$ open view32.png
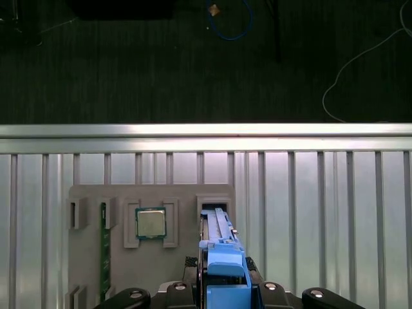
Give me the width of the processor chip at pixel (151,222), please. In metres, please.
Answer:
0.036
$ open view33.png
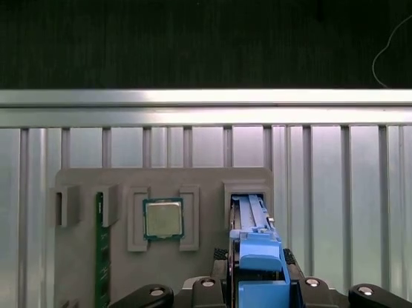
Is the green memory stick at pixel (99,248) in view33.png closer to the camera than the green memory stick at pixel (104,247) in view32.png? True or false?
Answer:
true
